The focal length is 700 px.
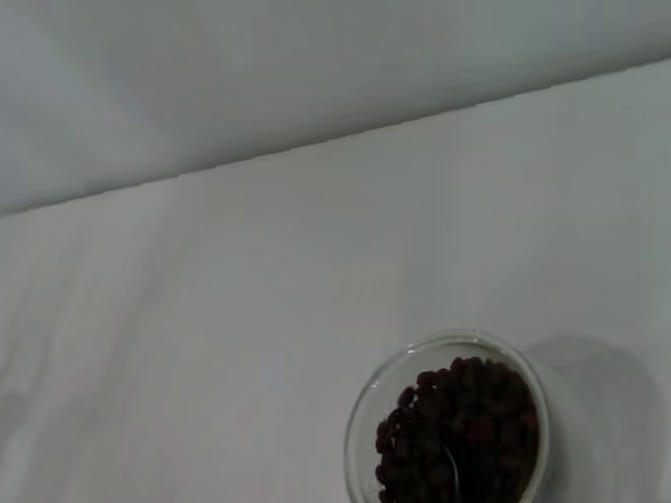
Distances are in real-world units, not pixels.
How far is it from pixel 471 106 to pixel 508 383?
0.811 ft

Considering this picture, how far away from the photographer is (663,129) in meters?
0.361

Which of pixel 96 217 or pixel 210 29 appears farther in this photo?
pixel 96 217

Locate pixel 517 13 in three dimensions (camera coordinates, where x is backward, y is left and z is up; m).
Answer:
(-0.397, -0.101, 0.133)

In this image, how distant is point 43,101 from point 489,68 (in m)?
0.379

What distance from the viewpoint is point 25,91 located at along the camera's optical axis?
1.953ft

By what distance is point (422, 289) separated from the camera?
0.407 m

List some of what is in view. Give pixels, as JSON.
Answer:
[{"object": "glass", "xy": [365, 432]}]

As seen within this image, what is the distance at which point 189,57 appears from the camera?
1.642 ft

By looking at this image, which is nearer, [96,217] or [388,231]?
[388,231]

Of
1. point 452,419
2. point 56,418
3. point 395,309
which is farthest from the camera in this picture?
point 56,418

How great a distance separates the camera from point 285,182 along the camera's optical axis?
54.2cm

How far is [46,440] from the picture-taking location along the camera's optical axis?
583 mm

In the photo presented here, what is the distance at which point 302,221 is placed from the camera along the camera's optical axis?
0.507 meters

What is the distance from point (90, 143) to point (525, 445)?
1.718 ft

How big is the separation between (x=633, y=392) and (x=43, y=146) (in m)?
0.573

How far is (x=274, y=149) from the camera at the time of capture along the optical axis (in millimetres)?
583

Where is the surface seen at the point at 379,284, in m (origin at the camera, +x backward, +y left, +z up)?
(-0.431, -0.027, -0.020)
